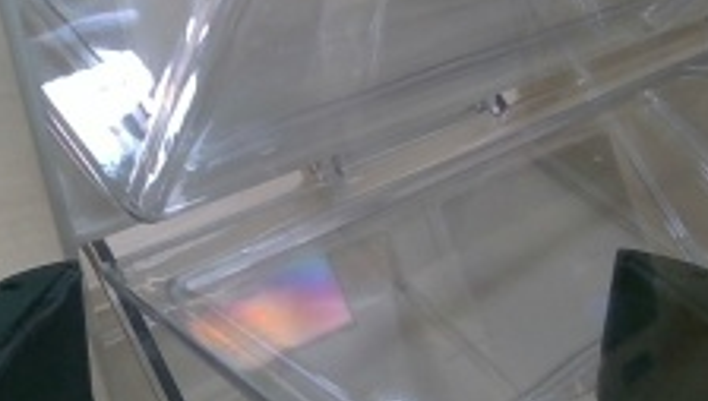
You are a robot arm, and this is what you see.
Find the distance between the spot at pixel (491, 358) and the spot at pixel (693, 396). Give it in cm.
17.3 cm

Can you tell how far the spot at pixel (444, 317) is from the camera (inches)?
10.3 in

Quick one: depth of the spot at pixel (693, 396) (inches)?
3.3 in

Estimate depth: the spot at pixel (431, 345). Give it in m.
0.251 m

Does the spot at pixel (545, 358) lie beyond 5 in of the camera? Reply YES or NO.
YES

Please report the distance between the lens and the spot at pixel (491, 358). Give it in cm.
25.2 cm

